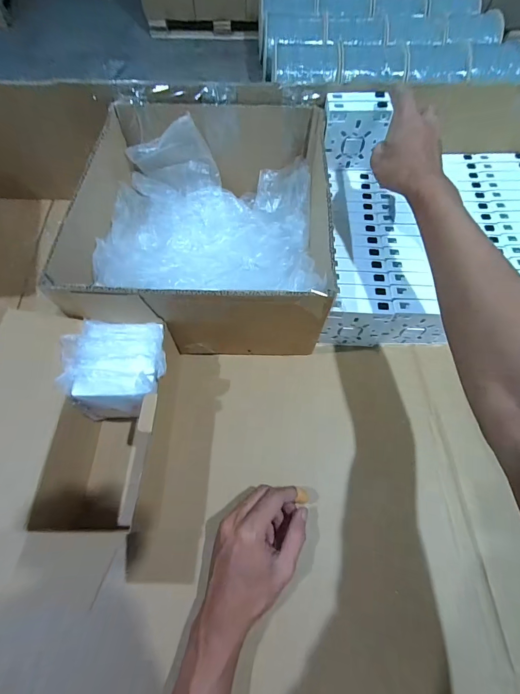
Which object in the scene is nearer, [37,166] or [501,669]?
[501,669]

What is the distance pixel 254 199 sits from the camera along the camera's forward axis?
0.568 m

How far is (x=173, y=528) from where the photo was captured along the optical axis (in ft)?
1.227

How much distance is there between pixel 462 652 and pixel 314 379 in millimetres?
316

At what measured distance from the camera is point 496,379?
0.858ft

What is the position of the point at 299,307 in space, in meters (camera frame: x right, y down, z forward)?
(0.043, -0.043, 0.362)

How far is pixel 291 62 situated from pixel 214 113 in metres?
1.741

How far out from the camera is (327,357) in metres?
0.475

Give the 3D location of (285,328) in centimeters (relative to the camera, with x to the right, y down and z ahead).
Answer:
(3.1, -2.3, 40.6)

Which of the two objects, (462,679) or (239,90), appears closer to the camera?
(462,679)

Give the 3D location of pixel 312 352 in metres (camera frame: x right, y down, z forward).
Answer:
(0.074, 0.007, 0.469)

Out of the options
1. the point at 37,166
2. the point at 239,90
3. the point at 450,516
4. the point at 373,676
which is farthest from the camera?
the point at 37,166

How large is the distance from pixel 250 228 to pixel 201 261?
0.094 metres

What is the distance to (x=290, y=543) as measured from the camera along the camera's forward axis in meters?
0.333

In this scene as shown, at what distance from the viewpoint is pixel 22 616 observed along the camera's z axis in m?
0.330

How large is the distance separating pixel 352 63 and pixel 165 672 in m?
2.429

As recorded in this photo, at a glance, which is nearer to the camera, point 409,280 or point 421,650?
point 421,650

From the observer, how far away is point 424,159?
34.7 centimetres

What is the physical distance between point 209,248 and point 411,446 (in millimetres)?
384

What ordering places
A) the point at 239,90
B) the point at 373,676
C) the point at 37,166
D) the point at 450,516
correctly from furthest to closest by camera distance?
the point at 37,166 → the point at 239,90 → the point at 450,516 → the point at 373,676

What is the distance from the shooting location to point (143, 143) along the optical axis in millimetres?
515

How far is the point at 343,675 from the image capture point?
31.9 centimetres

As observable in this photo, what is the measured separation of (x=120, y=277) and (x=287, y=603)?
415mm
